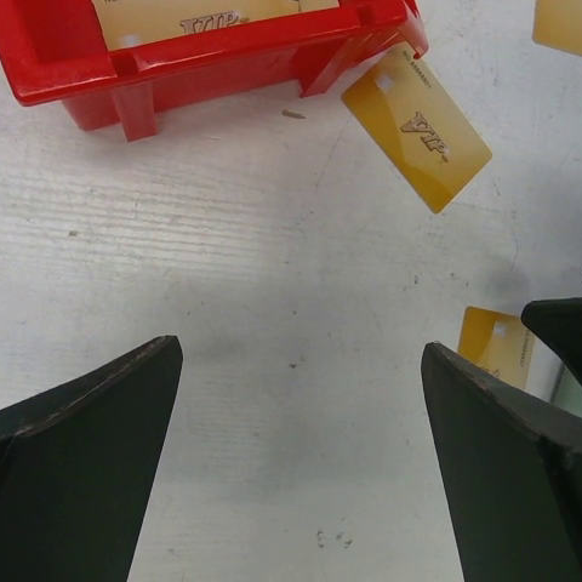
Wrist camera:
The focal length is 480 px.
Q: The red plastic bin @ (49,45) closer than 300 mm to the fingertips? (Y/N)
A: Y
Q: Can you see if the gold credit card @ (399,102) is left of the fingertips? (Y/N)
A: N
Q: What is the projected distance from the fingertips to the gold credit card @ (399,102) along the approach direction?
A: ~171 mm
